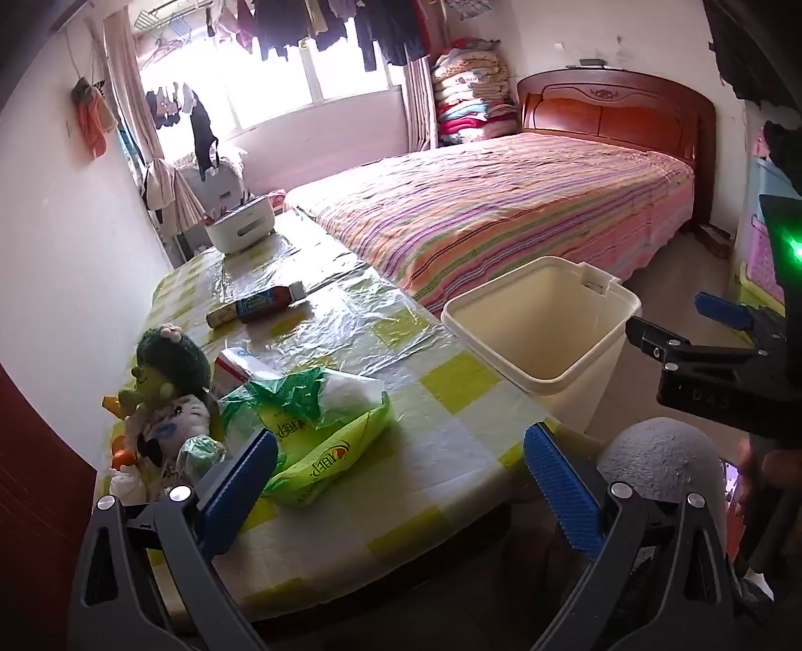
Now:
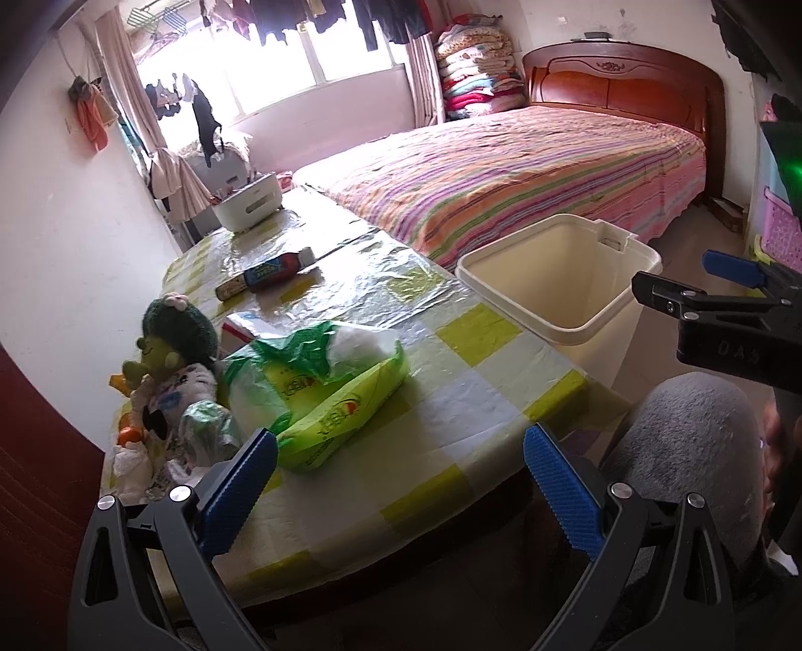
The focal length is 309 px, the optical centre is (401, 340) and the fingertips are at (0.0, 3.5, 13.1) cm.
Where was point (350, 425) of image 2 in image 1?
[339, 467]
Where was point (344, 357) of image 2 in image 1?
[334, 405]
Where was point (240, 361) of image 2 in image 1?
[236, 404]
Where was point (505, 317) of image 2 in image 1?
[486, 365]
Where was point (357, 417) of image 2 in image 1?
[345, 460]
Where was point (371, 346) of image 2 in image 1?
[359, 395]
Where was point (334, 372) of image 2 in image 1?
[325, 418]
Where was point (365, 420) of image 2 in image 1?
[353, 462]
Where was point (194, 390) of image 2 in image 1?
[189, 422]
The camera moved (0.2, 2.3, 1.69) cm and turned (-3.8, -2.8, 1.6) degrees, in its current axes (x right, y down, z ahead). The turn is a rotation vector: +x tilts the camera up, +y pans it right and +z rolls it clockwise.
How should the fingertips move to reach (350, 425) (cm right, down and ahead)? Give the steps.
In image 1: (339, 467)
Lens distortion: too large to triangulate
Depth by eye ≈ 19.9 cm
Right of the camera ≈ -3.4 cm
Down from the camera ≈ 5.7 cm
Offset = (right, down, depth) − fingertips = (-3.4, 5.7, 19.9) − (0.0, 3.5, 13.1) = (-3.4, 2.2, 6.8) cm
Between the fingers? no
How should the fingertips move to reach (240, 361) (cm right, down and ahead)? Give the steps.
In image 1: (236, 404)
Lens distortion: too large to triangulate
Depth by eye ≈ 20.4 cm
Right of the camera ≈ -11.8 cm
Down from the camera ≈ 1.5 cm
Offset = (right, down, depth) − fingertips = (-11.8, 1.5, 20.4) − (0.0, 3.5, 13.1) = (-11.8, -2.0, 7.3) cm
Between the fingers? no
